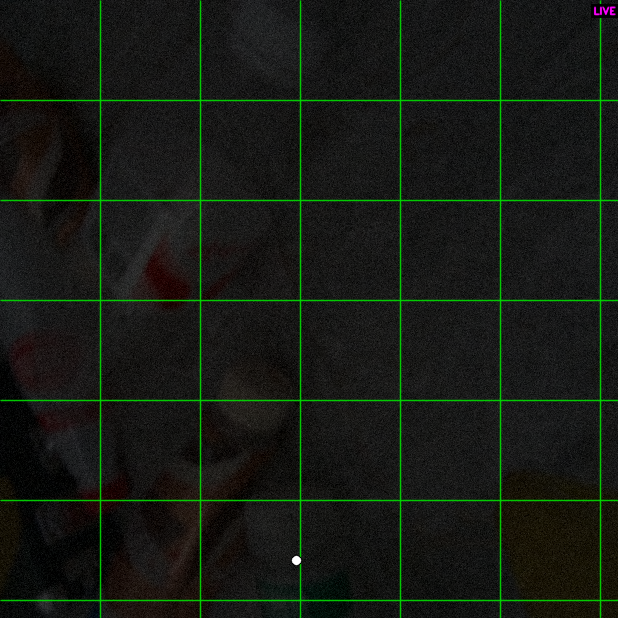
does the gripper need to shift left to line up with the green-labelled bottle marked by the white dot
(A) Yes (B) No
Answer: B
